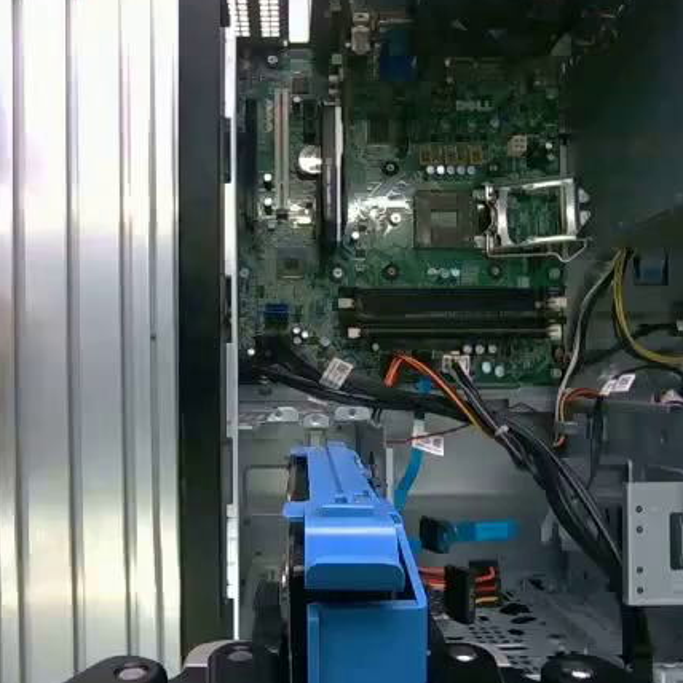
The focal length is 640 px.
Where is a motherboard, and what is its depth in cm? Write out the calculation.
Position in the image: (372, 153)
Edges: (401, 24), (401, 350)
Size in the image = 350 - 24 = 326 px
Real size ≈ 22.3 cm
Distance = focal length × real size / size in the image = 640 × 22.3 / 326 = 43.8 cm
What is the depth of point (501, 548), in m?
0.473
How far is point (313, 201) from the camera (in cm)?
45.5
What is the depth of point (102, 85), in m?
0.474
